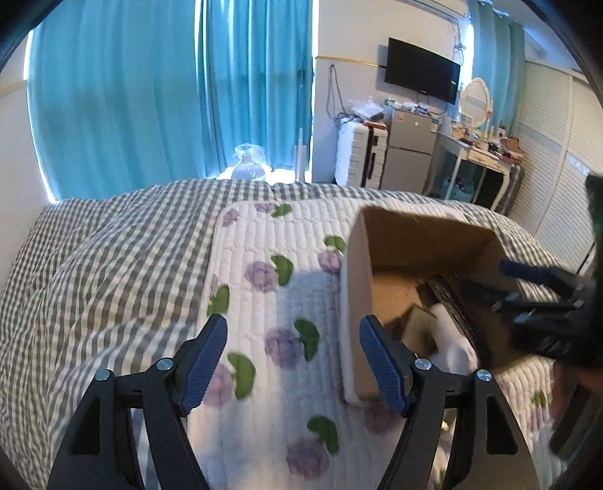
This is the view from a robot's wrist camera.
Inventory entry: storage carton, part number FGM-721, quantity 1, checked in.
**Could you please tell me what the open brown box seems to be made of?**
Cardboard

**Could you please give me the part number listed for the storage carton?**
FGM-721

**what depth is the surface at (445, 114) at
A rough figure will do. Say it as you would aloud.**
One thousand four hundred fifty-four millimetres.

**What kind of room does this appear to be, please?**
A bedroom

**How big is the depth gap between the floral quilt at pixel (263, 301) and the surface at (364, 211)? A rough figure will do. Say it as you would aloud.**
Thirty-five millimetres.

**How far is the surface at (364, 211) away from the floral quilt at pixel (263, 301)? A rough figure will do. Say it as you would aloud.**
One hundred fifty millimetres.

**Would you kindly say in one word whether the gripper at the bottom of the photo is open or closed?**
Open

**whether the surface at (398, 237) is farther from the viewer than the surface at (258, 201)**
No.

